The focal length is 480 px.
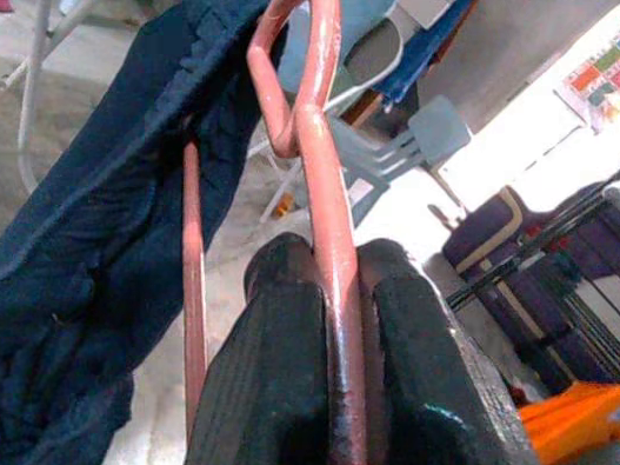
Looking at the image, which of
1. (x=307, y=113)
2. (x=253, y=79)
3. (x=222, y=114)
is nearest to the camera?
(x=307, y=113)

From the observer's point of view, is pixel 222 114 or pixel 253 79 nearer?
pixel 253 79

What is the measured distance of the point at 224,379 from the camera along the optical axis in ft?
0.201

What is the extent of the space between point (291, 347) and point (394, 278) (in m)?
0.021

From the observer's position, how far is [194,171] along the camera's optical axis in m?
0.195

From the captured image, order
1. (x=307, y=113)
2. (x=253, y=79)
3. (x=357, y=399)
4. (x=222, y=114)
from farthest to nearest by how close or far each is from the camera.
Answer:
(x=222, y=114), (x=253, y=79), (x=307, y=113), (x=357, y=399)

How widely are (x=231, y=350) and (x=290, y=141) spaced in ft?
0.182

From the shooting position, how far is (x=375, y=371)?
6.6 centimetres

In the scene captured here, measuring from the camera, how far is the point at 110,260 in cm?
22.0

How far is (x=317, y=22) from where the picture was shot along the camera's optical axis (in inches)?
4.27

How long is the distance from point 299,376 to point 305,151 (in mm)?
50

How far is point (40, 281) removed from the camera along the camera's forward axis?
208 millimetres

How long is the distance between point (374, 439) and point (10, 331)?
0.706ft

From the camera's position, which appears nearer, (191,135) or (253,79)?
(253,79)

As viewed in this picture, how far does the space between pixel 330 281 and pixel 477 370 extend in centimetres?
2.7

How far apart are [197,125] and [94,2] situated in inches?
32.82

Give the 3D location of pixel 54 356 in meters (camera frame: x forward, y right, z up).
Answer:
(0.235, -0.129, -0.062)

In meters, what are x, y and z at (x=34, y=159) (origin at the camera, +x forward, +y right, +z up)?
(1.073, -0.632, 0.168)

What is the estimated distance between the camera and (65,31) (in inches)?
33.83

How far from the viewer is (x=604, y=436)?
2.559ft

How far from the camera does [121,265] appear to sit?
222mm

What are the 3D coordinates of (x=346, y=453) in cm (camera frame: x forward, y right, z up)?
(6.8, 0.5, -3.2)

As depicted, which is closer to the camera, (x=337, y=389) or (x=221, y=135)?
(x=337, y=389)
